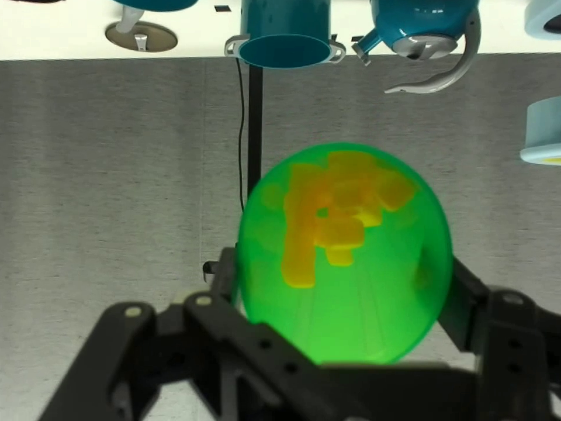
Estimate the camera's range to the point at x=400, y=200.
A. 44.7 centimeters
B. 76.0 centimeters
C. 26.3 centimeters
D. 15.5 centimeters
D. 15.5 centimeters
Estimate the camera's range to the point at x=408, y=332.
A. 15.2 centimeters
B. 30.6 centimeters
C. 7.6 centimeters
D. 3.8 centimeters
A. 15.2 centimeters
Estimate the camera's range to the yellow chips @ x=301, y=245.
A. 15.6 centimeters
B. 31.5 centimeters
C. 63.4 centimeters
A. 15.6 centimeters
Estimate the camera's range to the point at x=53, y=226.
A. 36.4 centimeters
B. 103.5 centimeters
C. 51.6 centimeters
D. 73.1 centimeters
B. 103.5 centimeters
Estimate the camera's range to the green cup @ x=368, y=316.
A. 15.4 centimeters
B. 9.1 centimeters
A. 15.4 centimeters
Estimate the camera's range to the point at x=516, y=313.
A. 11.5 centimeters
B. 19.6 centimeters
A. 11.5 centimeters
